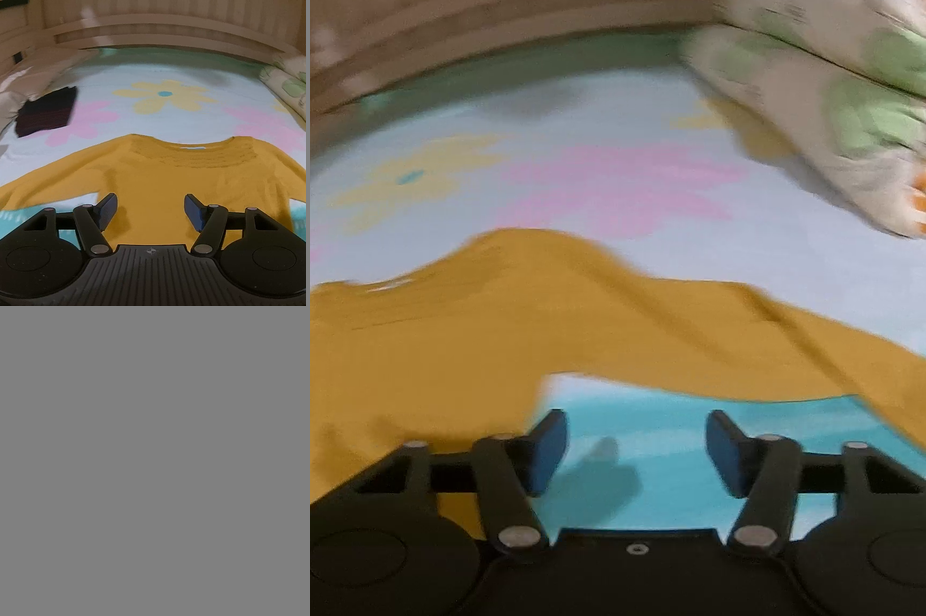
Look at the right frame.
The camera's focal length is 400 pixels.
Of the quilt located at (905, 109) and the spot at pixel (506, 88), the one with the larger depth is the spot at pixel (506, 88).
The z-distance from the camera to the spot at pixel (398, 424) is 27 cm.
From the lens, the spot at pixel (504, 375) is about 29 cm away.
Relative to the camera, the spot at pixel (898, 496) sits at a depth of 5 cm.
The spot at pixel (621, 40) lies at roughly 86 cm from the camera.
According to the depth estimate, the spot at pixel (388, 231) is 47 cm from the camera.
